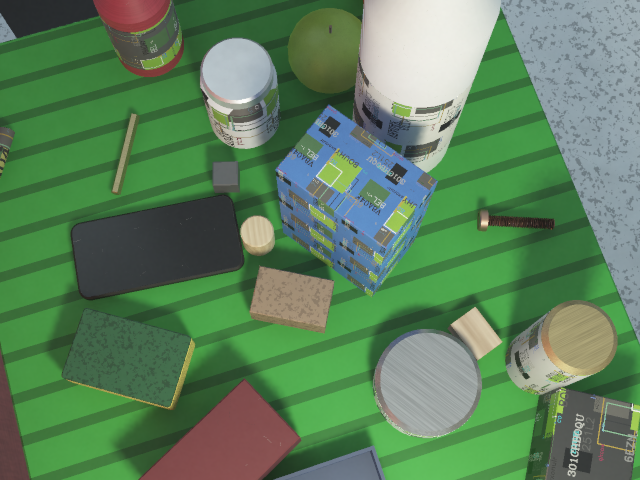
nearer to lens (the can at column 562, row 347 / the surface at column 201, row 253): the can at column 562, row 347
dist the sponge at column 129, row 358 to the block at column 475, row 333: 28 centimetres
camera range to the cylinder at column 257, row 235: 76 centimetres
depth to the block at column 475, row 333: 75 centimetres
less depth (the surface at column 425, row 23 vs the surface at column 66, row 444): the surface at column 425, row 23
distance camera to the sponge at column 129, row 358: 73 centimetres
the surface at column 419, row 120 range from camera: 68 centimetres
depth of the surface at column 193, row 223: 79 centimetres
